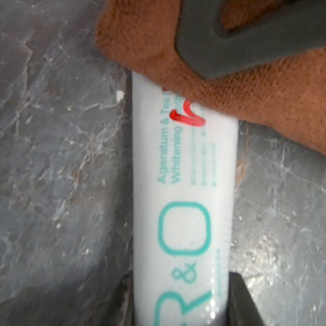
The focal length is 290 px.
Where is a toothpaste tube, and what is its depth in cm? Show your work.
Location: (183, 195)
Endpoints: (133, 235), (231, 236)
Span in the image = √((231 − 133)² + (236 − 235)²) = 98 px
Physical span ≈ 2.9 cm
Depth = focal length × physical span ÷ span in the image = 290 × 2.9 ÷ 98 = 8.6 cm
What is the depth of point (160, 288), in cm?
7.9
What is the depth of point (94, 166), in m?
0.10
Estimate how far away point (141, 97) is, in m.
0.09
